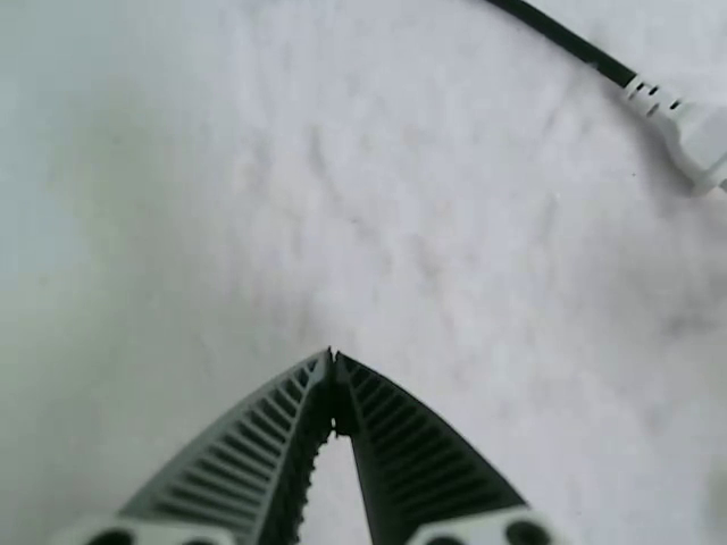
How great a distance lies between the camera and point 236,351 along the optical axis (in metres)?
0.171

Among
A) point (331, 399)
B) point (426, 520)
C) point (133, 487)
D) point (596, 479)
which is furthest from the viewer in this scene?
point (133, 487)

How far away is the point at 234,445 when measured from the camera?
0.095 meters

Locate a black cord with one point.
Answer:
(575,44)

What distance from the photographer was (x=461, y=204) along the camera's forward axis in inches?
6.36

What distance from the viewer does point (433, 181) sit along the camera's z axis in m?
0.164

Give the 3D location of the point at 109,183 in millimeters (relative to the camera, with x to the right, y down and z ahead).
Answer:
(-92, -32, 186)

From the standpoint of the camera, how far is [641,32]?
0.514ft

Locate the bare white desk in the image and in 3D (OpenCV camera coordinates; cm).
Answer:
(227, 170), at (-4.7, -3.5, 17.7)

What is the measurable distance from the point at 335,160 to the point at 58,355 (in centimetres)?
12.0

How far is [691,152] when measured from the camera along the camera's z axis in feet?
0.463

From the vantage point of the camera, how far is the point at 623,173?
0.504 ft

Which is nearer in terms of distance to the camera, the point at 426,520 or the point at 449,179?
the point at 426,520

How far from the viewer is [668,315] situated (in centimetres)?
14.8

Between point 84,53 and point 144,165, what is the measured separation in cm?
5.2

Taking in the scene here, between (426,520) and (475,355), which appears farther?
(475,355)

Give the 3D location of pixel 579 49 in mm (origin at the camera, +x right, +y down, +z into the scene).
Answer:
(65, -68, 157)

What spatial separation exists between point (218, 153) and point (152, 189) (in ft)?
0.089

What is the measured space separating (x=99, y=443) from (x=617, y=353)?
0.558 ft
